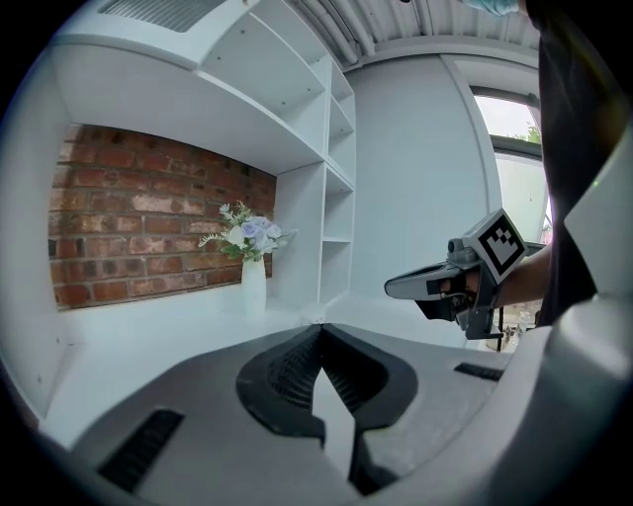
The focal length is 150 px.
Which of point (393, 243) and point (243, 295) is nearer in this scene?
point (243, 295)

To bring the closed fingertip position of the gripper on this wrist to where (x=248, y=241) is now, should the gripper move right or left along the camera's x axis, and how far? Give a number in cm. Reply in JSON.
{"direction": "left", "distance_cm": 18.3}

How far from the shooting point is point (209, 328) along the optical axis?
0.33 metres

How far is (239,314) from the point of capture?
16.74 inches

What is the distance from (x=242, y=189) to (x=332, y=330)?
2.011ft

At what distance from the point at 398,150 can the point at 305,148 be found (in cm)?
61.1

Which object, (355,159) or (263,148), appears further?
(355,159)

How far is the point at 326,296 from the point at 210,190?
0.60 meters

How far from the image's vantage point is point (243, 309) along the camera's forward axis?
42.8cm

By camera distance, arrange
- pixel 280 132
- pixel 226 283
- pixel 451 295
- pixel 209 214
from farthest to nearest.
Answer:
pixel 226 283 → pixel 209 214 → pixel 280 132 → pixel 451 295

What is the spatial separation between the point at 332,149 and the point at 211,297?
86.3 cm

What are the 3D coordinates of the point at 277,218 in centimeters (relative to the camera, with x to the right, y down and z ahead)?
(-16.1, -13.4, 57.0)

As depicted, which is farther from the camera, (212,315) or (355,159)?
(355,159)

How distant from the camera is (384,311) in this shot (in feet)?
1.73

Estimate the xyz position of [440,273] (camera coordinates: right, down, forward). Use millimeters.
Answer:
(146, 25, 148)

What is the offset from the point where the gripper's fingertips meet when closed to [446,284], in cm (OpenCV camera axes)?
(14.8, -1.5, 3.7)

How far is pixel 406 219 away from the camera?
66.7 cm

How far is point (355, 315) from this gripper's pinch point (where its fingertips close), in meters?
0.43

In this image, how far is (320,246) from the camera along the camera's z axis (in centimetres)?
47.1

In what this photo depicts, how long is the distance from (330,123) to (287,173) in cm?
38.0

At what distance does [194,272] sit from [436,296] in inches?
24.17

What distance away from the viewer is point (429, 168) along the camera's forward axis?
61.2 centimetres

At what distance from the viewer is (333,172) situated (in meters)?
0.50

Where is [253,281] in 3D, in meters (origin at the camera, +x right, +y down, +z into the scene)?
(-0.189, 0.084, 0.414)

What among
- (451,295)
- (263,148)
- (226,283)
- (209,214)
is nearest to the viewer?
(451,295)

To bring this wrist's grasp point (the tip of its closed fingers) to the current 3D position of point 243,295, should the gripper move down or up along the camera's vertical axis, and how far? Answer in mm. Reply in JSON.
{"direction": "down", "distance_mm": 74}

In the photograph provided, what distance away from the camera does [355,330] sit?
94 millimetres
